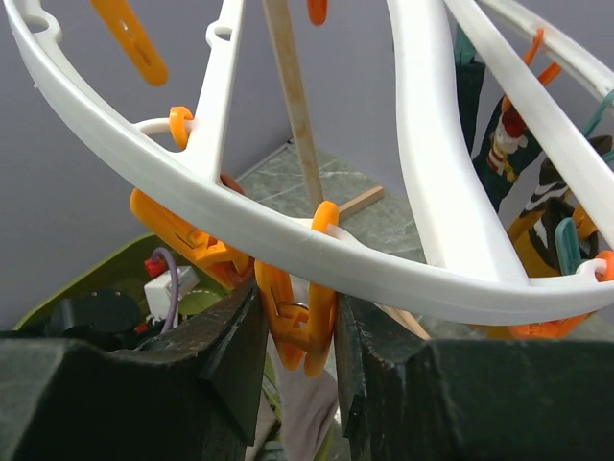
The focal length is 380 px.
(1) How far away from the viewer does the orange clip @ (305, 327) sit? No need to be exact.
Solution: Roughly 0.12m from the viewpoint.
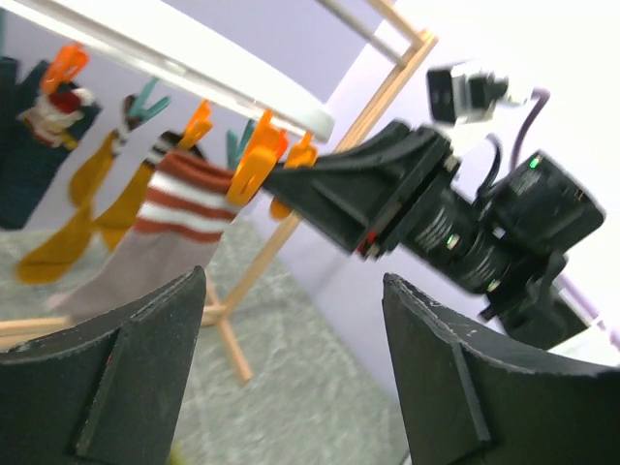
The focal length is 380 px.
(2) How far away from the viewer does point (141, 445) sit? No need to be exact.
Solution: Roughly 0.09m from the viewpoint.
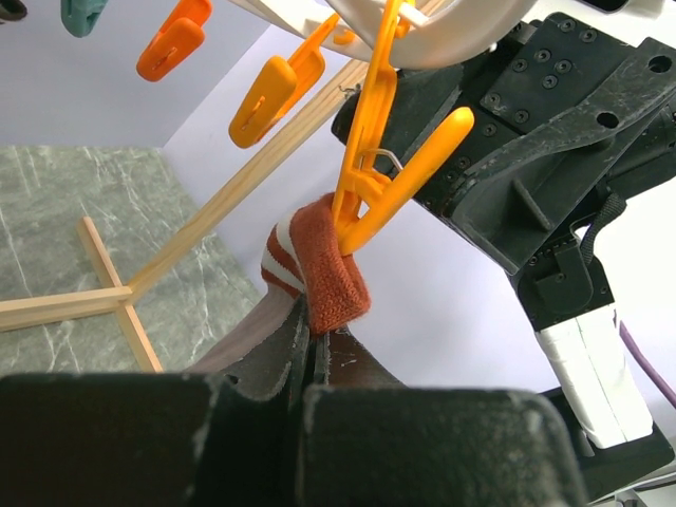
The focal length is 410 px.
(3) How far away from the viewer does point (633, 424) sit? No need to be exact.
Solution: Roughly 0.36m from the viewpoint.
